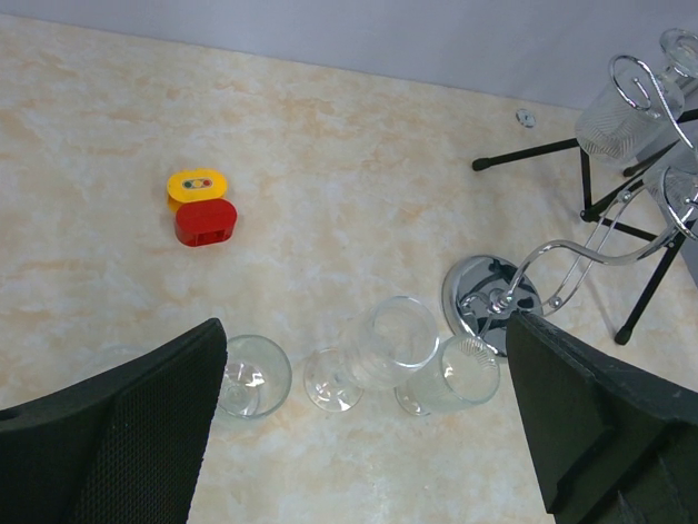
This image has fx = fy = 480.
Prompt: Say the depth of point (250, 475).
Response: 0.46 meters.

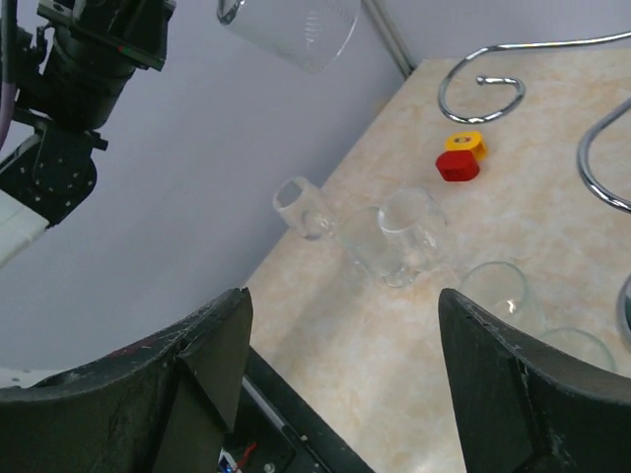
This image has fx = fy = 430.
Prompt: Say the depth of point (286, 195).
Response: 0.59 meters.

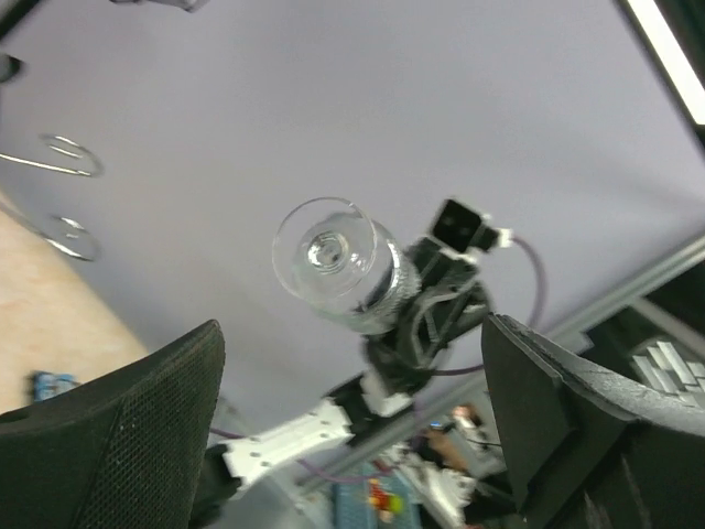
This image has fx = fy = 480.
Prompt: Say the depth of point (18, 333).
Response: 0.64 meters.

